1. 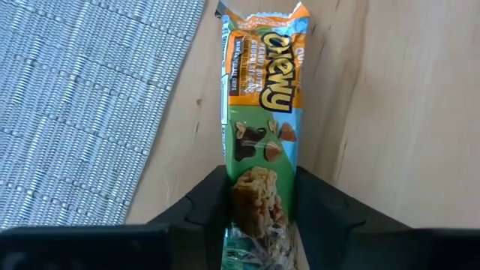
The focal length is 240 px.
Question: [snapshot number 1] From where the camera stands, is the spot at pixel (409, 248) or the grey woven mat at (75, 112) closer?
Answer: The spot at pixel (409, 248)

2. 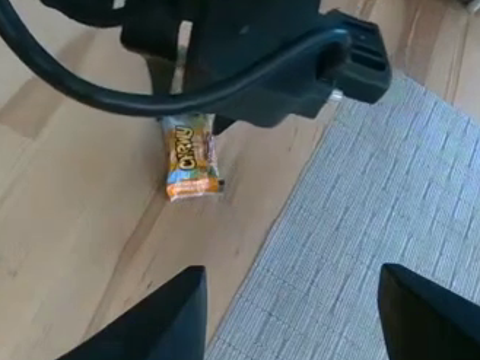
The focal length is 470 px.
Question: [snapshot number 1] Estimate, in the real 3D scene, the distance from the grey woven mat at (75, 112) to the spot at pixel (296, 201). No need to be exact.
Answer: 9 cm

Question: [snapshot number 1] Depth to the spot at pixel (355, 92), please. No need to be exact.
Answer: 9 cm

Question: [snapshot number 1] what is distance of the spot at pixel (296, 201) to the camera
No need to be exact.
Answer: 9 cm

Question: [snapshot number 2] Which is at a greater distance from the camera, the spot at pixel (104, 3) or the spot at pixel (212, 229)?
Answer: The spot at pixel (212, 229)

